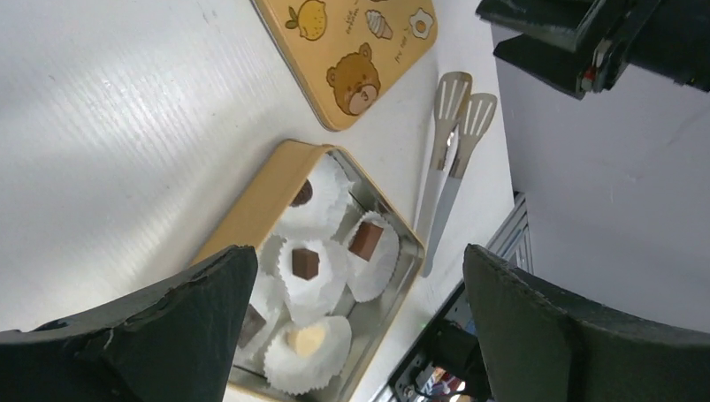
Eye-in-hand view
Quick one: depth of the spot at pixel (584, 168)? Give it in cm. 59.3 cm
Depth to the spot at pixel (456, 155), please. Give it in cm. 44.8 cm
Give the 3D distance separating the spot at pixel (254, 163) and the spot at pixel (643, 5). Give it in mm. 279 mm
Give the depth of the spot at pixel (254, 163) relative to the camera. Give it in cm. 30.0 cm
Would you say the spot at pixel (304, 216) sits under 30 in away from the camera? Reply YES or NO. YES
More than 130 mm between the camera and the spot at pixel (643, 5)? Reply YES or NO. YES
